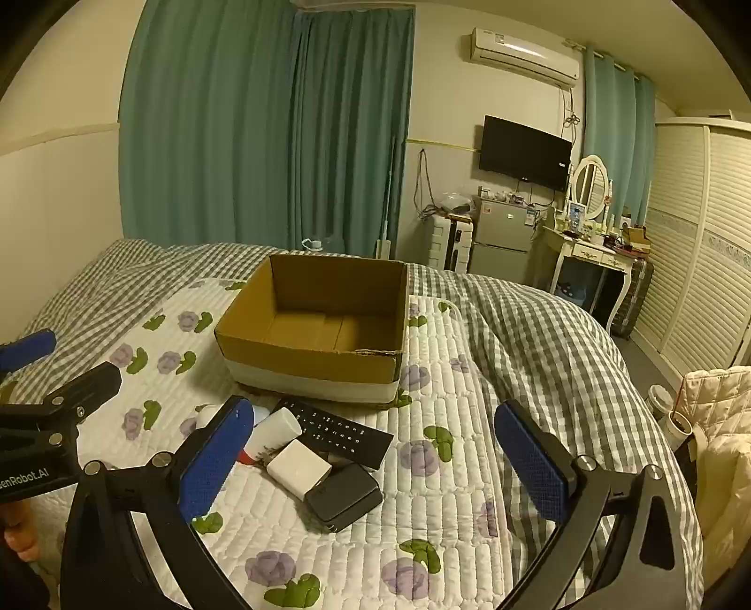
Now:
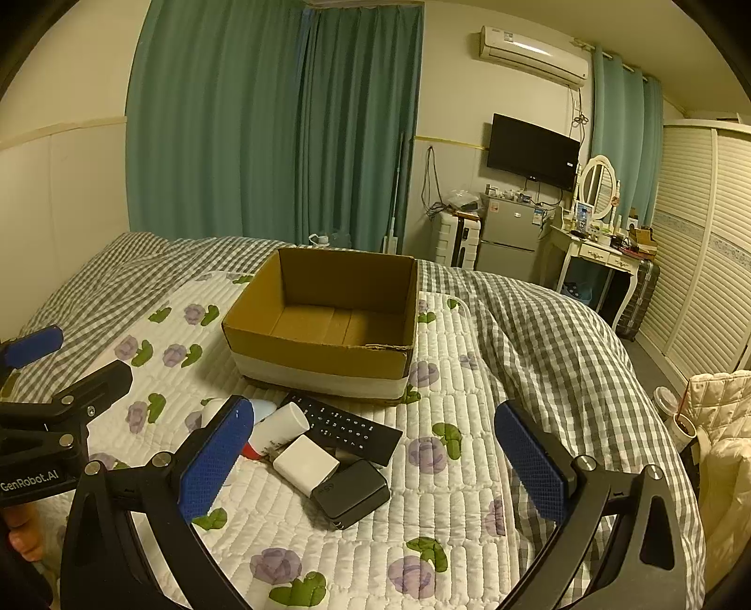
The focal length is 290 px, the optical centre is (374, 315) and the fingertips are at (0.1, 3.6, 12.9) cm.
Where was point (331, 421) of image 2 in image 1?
[323, 426]
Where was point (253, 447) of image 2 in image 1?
[247, 453]
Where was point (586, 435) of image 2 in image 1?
[577, 436]
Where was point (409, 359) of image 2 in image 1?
[399, 363]
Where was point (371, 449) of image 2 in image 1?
[363, 452]
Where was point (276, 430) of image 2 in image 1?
[269, 436]
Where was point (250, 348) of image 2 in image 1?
[243, 355]
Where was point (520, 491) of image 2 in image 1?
[512, 492]
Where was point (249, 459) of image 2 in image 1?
[243, 464]
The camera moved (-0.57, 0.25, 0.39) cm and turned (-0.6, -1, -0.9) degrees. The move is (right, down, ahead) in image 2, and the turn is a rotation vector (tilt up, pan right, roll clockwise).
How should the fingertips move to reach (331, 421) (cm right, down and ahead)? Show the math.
Match in image 1: (323, 426)
Lens distortion: small
With the camera's turn undone = (323, 426) rotated by (0.6, 1, 0.9) degrees = (327, 421)
Shift in x = 327 − 331 = -4 px, too small to triangulate
Depth by eye ≈ 29.7 cm
Right of the camera ≈ -4.6 cm
Down from the camera ≈ 11.5 cm
Offset = (right, down, depth) − fingertips = (-4.6, 11.5, 29.7) − (0.1, 3.6, 12.9) = (-4.7, 7.9, 16.8) cm
Would the fingertips close on that exact spot? no
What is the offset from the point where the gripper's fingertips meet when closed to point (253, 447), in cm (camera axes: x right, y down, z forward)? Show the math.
Match in image 1: (247, 453)
Lens distortion: too large to triangulate
Depth by eye ≈ 26.3 cm
Right of the camera ≈ -12.7 cm
Down from the camera ≈ 14.0 cm
Offset = (right, down, depth) − fingertips = (-12.7, 14.0, 26.3) − (0.1, 3.6, 12.9) = (-12.8, 10.4, 13.4) cm
Would the fingertips close on that exact spot? no
